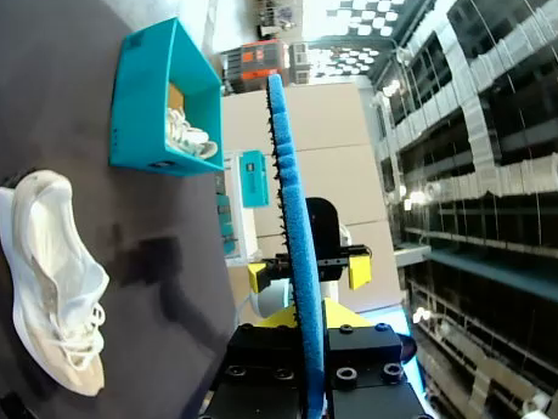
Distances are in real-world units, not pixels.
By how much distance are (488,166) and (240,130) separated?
4.994m

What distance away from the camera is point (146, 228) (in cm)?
54.3

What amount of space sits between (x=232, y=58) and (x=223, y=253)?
408.4 cm

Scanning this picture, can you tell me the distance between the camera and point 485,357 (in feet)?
12.255

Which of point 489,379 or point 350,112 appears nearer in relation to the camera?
point 350,112

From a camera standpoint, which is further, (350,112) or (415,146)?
(415,146)

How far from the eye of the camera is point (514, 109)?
320.9cm

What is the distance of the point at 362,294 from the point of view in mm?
2113

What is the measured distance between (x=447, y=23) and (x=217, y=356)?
23.882 ft

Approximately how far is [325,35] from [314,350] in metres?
8.882

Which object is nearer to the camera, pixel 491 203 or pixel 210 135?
pixel 210 135

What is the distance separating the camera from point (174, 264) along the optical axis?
652 mm

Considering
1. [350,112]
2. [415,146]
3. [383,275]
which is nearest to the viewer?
[383,275]

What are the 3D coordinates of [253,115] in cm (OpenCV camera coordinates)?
(-29.2, -98.5, 260.2)

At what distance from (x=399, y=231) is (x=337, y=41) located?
6.608 m

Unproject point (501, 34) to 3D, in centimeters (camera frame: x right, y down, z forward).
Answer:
(424.1, -354.3, 270.4)

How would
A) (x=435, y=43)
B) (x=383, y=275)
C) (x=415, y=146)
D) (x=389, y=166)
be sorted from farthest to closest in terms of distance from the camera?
(x=389, y=166), (x=415, y=146), (x=435, y=43), (x=383, y=275)

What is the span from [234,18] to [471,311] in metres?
8.646

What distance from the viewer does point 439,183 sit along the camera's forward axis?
19.354ft

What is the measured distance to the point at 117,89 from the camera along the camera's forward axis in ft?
1.354

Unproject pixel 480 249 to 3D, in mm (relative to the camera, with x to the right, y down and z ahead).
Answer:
(4723, 1019, 4672)

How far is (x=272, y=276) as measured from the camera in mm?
295

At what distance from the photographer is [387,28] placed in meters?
6.234
